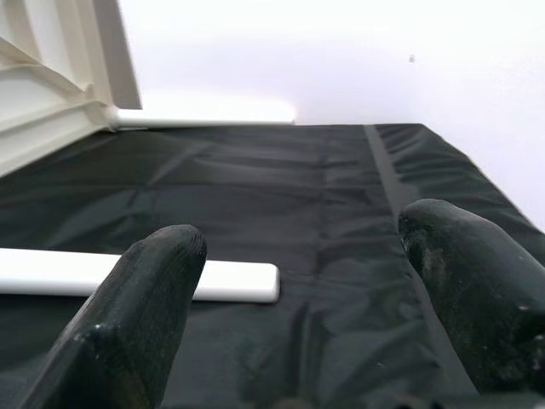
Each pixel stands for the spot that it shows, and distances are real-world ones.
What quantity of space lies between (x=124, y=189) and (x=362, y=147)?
0.346 m

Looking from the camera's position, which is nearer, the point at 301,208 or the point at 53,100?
the point at 301,208

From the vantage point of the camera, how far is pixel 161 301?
0.070 meters

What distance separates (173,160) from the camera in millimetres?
454

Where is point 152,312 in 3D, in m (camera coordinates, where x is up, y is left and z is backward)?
(-0.022, 0.023, -0.066)

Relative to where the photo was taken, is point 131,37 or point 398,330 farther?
point 131,37

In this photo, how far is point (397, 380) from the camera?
0.155 metres

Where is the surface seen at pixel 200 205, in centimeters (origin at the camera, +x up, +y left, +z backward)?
(-0.6, 6.6, -32.3)

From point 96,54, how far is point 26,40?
146 mm

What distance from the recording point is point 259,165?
17.33 inches

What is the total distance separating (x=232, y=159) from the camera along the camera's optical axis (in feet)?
1.518

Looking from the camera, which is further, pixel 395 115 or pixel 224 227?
pixel 395 115

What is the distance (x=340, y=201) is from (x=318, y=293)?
0.442 feet

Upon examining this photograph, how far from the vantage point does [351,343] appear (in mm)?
179

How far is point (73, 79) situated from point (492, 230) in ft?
2.314

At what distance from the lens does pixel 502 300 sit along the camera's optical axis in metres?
0.061

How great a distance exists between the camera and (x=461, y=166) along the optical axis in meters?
0.435

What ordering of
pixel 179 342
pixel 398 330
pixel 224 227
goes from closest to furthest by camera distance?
pixel 179 342
pixel 398 330
pixel 224 227

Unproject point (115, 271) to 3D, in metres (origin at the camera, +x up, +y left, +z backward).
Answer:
(-0.015, 0.033, -0.072)

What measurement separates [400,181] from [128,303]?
0.376 meters

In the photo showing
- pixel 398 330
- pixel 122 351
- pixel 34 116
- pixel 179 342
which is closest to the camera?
pixel 122 351

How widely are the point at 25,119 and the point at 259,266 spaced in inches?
19.67

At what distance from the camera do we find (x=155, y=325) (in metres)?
0.067
